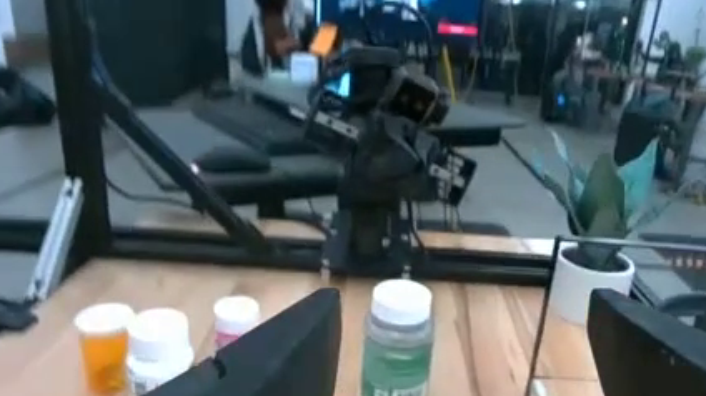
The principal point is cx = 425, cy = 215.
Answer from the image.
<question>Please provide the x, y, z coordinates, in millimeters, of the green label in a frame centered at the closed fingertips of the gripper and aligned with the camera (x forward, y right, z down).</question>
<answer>(337, -33, 106)</answer>
